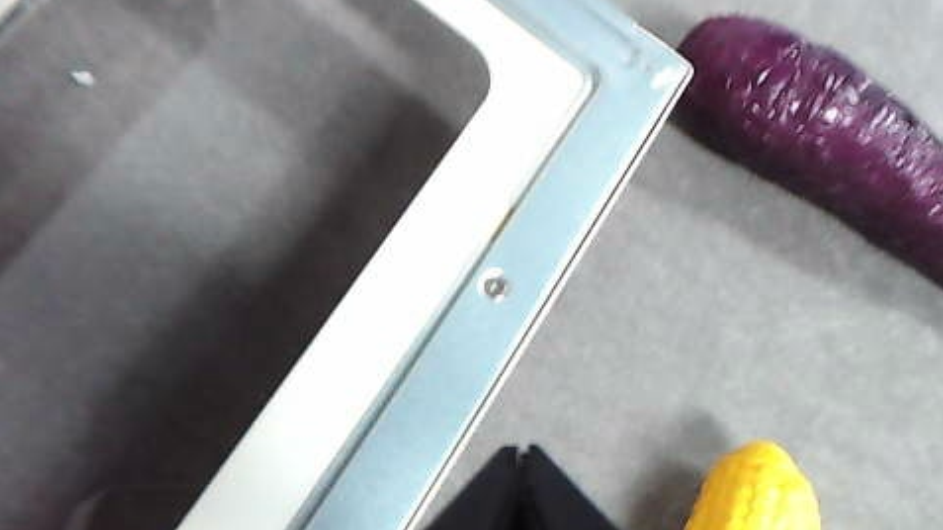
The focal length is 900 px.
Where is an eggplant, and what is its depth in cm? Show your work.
Pixel: (857, 161)
Edge pixels: (843, 222), (911, 113)
Size in the image = sqrt((911 - 843)**2 + (222 - 113)**2) = 128 px
Real size ~ 4.1 cm
Distance from the camera = focal length * real size / size in the image = 900 * 4.1 / 128 = 28.8 cm
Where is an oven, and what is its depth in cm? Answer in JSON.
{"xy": [465, 356], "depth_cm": 20.7}
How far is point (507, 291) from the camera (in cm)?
21.3
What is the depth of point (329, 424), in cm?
19.5
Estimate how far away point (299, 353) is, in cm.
24.4
